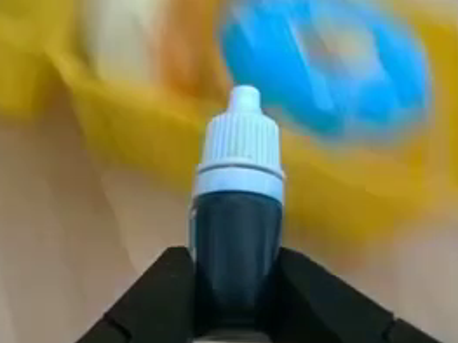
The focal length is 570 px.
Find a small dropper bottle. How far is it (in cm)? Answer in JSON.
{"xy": [235, 213], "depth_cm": 9.9}
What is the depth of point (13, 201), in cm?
21.9
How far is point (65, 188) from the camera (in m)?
0.23
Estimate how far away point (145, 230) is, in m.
0.22
